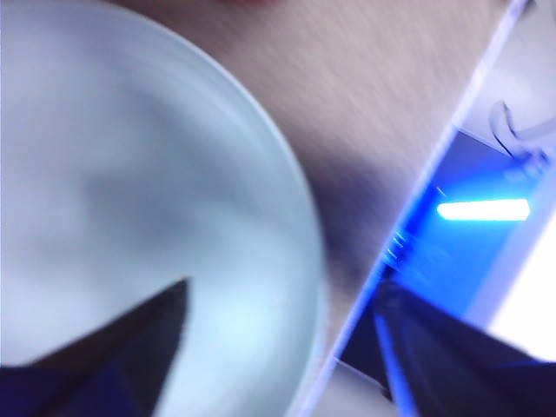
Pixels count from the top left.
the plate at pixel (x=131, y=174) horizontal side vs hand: Left
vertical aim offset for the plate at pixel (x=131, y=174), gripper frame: Up by 2.5 cm
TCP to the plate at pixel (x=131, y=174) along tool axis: 5.4 cm
